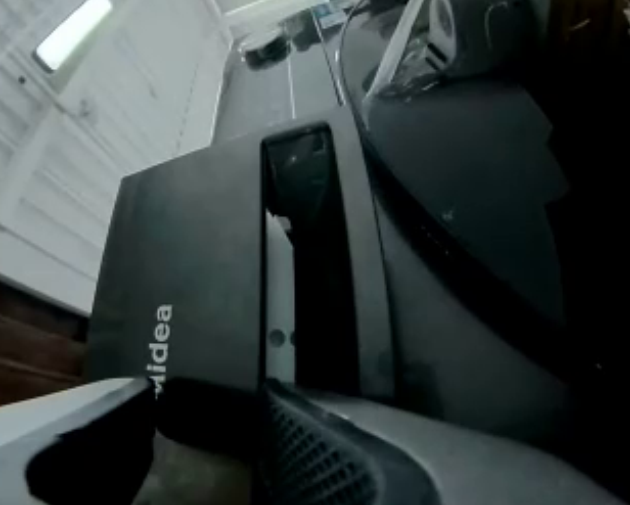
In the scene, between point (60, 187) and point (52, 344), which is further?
point (60, 187)

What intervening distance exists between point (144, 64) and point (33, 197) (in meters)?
2.369

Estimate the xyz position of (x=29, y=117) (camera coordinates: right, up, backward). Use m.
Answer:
(-1.911, 0.953, -1.405)

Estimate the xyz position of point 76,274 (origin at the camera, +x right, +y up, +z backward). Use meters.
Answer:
(-1.492, -0.178, -1.583)

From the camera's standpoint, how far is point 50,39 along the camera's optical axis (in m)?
1.224

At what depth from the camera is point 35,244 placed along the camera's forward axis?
1.278 meters

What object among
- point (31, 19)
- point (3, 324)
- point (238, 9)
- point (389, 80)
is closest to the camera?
point (389, 80)

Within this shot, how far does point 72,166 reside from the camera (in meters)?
1.808

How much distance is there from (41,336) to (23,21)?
237.2cm

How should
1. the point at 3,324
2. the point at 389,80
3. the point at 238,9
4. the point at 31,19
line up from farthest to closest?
the point at 238,9 > the point at 31,19 > the point at 3,324 > the point at 389,80

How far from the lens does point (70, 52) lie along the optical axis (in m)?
1.404

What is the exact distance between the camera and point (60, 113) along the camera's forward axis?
1.523m

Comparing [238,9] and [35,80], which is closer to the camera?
[35,80]

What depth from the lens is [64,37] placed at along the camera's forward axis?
4.407 feet

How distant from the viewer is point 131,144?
257.6cm

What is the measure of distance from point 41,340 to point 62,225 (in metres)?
0.869

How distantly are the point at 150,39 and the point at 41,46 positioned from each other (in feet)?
7.717

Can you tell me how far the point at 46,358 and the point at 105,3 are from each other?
9.525ft

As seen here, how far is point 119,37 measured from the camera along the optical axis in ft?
7.884

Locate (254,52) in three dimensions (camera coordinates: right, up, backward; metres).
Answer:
(-0.060, 0.244, -0.331)

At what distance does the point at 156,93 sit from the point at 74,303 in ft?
9.223

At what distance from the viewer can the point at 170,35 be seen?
3.495 meters

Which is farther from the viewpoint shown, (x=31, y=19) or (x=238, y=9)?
(x=238, y=9)
